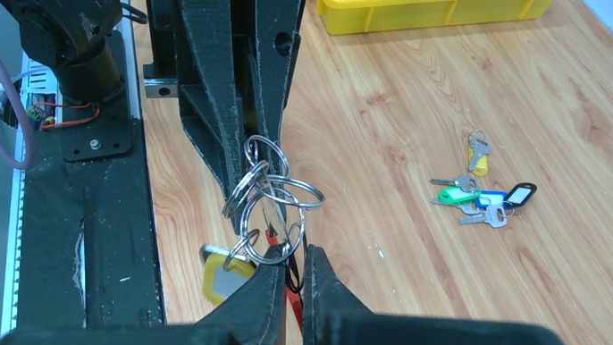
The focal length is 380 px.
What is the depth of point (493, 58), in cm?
54.0
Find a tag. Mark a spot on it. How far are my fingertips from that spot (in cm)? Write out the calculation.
Where the fingertips would meet: pixel (279, 259), depth ≈ 14.9 cm
Tag: pixel (452, 196), depth ≈ 41.5 cm
Ahead = object depth − fingertip depth = 41.5 − 14.9 = 26.6 cm
Right of the fingertips ≈ 17.7 cm
Down from the fingertips ≈ -3.6 cm
Total distance = √(ahead² + right² + down²) = √(26.6² + 17.7² + (-3.6)²) = 32.2 cm
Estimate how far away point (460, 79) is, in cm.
51.3
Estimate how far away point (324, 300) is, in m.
0.09
